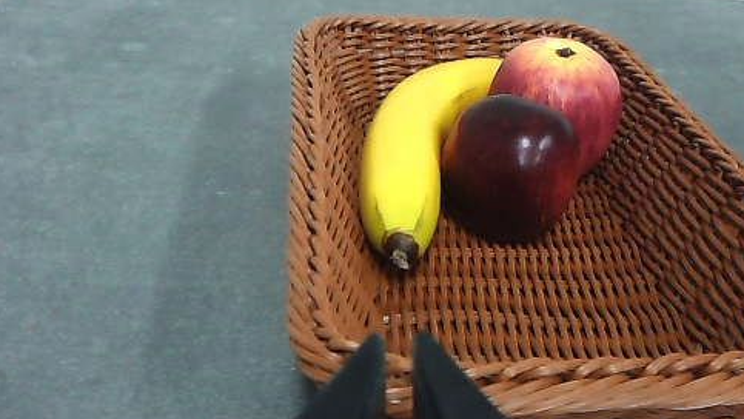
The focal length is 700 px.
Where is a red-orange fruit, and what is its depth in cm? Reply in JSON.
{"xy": [561, 85], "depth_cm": 34.3}
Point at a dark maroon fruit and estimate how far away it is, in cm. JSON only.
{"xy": [512, 167], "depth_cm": 30.3}
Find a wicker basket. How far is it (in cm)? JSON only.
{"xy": [697, 279], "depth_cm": 29.6}
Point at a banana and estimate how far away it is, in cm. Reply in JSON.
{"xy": [404, 162], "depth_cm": 31.3}
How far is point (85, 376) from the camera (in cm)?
26.3
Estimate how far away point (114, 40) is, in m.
0.532
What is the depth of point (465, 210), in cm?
32.4
